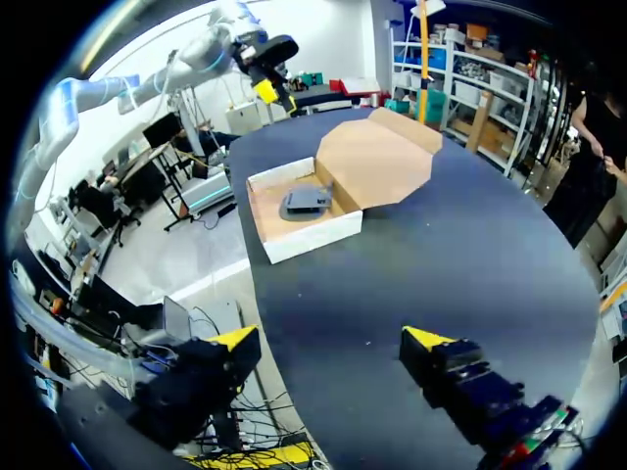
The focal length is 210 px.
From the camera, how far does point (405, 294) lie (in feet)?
0.80

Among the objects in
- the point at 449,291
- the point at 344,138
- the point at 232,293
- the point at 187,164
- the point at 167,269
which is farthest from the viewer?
the point at 187,164

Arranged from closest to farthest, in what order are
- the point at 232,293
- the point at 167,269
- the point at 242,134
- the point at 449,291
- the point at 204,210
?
the point at 449,291 → the point at 232,293 → the point at 167,269 → the point at 204,210 → the point at 242,134

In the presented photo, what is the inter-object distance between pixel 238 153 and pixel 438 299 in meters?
0.67

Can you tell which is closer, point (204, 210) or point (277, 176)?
point (277, 176)

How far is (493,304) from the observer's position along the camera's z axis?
0.21 m

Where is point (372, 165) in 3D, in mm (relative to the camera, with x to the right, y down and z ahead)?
(72, -137, 305)

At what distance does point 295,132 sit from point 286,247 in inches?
21.32

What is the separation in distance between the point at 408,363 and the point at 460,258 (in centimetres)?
24.2

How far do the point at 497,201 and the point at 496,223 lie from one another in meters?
0.09

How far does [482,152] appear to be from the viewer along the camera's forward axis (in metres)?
1.85

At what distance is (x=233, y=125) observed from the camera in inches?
88.52

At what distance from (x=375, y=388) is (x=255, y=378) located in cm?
78.9

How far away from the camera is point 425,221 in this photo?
31.7 centimetres

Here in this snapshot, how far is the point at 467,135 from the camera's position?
197.6cm

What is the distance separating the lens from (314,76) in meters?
1.59

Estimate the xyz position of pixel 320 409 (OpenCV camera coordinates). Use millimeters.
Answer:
(-7, 168, 170)

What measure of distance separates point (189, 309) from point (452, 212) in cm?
139.0

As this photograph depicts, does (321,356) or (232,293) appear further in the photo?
(232,293)

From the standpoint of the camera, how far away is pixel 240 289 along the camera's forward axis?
1.12 m

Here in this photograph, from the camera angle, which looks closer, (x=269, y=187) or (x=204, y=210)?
(x=269, y=187)

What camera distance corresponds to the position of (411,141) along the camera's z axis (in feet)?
1.07

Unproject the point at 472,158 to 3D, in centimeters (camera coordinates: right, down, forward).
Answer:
(44.8, -28.7, 47.1)
